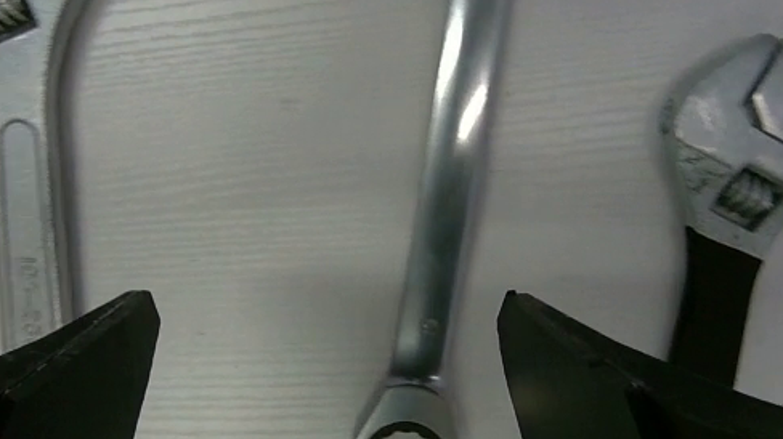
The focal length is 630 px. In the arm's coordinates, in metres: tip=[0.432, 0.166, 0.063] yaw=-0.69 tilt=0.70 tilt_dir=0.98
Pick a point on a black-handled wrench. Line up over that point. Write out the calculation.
Black-handled wrench: pixel (729, 239)
Where the gripper would land: (341, 256)
Offset right in the image: about 0.117 m
Offset up in the image: about 0.007 m
Image right, in the arm's axes = (cos(yaw), sin(yaw)) = (cos(-0.69), sin(-0.69)) = (0.771, -0.637)
Image up, in the arm's axes = (-sin(yaw), cos(yaw)) = (0.637, 0.771)
Move = offset right * image right + offset up * image up = 0.117 * (0.771, -0.637) + 0.007 * (0.637, 0.771) = (0.095, -0.069) m
Goal = tip + move = (0.432, 0.166) + (0.095, -0.069) = (0.527, 0.097) m
Distance to move = sqrt(0.095^2 + (-0.069)^2) = 0.117 m
Lined up already (within 0.02 m)? 0.117 >= 0.02, so no
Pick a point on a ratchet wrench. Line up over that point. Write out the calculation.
Ratchet wrench: pixel (445, 191)
Where the gripper would land: (341, 256)
Offset right in the image: about 0.033 m
Offset up in the image: about 0.022 m
Image right, in the arm's axes = (cos(yaw), sin(yaw)) = (cos(-0.69), sin(-0.69)) = (0.771, -0.637)
Image up, in the arm's axes = (-sin(yaw), cos(yaw)) = (0.637, 0.771)
Move = offset right * image right + offset up * image up = 0.033 * (0.771, -0.637) + 0.022 * (0.637, 0.771) = (0.039, -0.004) m
Goal = tip + move = (0.432, 0.166) + (0.039, -0.004) = (0.471, 0.162) m
Distance to move = sqrt(0.039^2 + (-0.004)^2) = 0.039 m
Lined up already (within 0.02 m)? 0.039 >= 0.02, so no
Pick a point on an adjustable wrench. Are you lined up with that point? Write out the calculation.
Adjustable wrench: pixel (21, 125)
Where the gripper would land: (341, 256)
Offset right in the image: about -0.100 m
Offset up in the image: about 0.043 m
Image right, in the arm's axes = (cos(yaw), sin(yaw)) = (cos(-0.69), sin(-0.69)) = (0.771, -0.637)
Image up, in the arm's axes = (-sin(yaw), cos(yaw)) = (0.637, 0.771)
Move = offset right * image right + offset up * image up = -0.100 * (0.771, -0.637) + 0.043 * (0.637, 0.771) = (-0.050, 0.097) m
Goal = tip + move = (0.432, 0.166) + (-0.050, 0.097) = (0.382, 0.263) m
Distance to move = sqrt((-0.050)^2 + 0.097^2) = 0.109 m
Lined up (within 0.02 m)? 0.109 >= 0.02, so no
